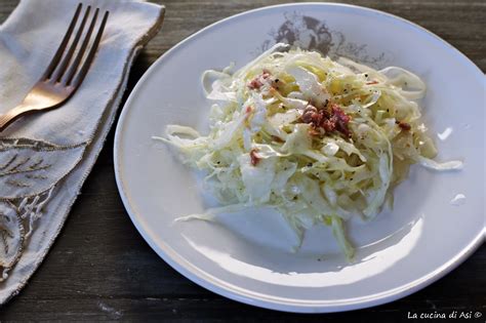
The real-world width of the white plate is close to 21.2 centimetres.
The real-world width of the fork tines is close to 2.5 centimetres.
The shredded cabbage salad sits 45.6 centimetres from the camera.
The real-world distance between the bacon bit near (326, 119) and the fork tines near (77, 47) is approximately 20.5 centimetres.
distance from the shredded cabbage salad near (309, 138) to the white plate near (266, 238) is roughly 6.5 centimetres
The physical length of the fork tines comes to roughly 5.9 centimetres.
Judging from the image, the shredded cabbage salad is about 18.3 centimetres long.
